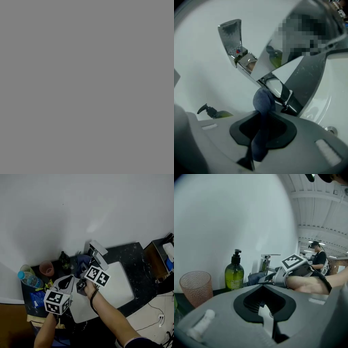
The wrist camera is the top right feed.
Operator: Work out whether the faucet near (x=240, y=57) or the point at (x=234, y=103) is the more distant one.
Robot: the point at (x=234, y=103)
Operator: quick q: the point at (x=237, y=82) farther from cam than the cloth near (x=263, y=102)? Write 1 for yes and 0 for no.
Robot: 1
Operator: depth from camera for the point at (x=217, y=76)
Robot: 6.1 in
Operator: distance camera the point at (x=265, y=111)
Robot: 3.9 in
